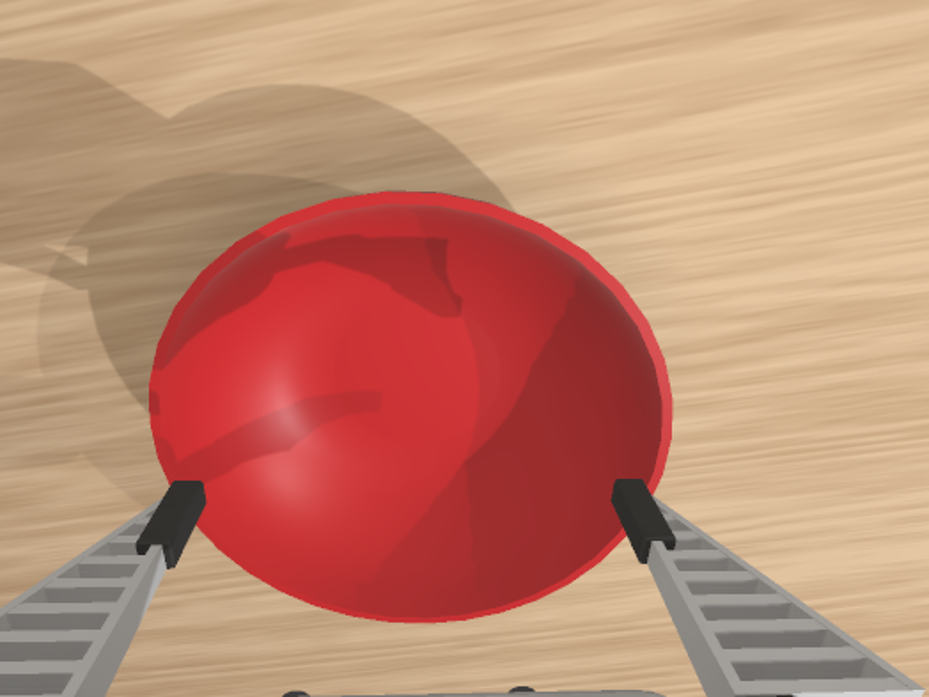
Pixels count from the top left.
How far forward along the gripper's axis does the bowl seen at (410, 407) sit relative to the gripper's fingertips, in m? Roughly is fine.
Approximately 0.06 metres.
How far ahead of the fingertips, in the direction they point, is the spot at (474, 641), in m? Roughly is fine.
0.07 metres in the pointing direction.
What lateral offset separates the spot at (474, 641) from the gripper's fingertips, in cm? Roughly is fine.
Maybe 3 centimetres to the right.
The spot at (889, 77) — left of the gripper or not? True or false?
false
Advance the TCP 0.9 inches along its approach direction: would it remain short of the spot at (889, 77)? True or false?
true
